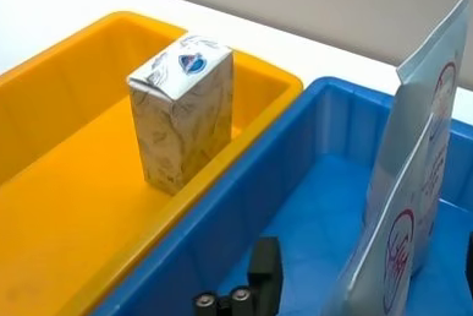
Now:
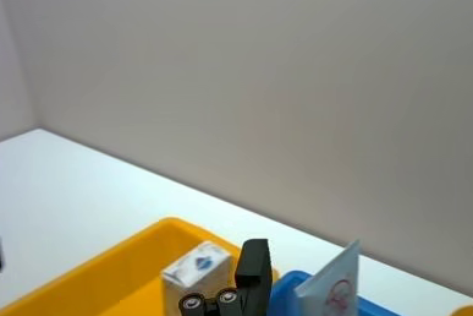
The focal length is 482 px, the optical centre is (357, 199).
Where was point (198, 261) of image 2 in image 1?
[184, 61]
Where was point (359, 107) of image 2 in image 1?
out of view
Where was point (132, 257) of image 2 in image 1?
[74, 71]
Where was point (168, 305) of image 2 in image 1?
[143, 134]
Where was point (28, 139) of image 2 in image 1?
out of view
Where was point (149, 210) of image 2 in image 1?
[86, 14]
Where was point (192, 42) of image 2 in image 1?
out of view
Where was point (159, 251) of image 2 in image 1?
[113, 63]
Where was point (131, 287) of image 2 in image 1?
[80, 116]
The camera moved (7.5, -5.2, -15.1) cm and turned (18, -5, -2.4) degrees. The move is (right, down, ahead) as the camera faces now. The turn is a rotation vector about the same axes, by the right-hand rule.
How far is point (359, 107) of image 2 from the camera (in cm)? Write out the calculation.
In image 1: out of view, so can't triangulate
Depth by eye ≈ 51.6 cm
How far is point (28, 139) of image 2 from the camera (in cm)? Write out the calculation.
In image 1: out of view, so can't triangulate
Depth by eye ≈ 83.1 cm
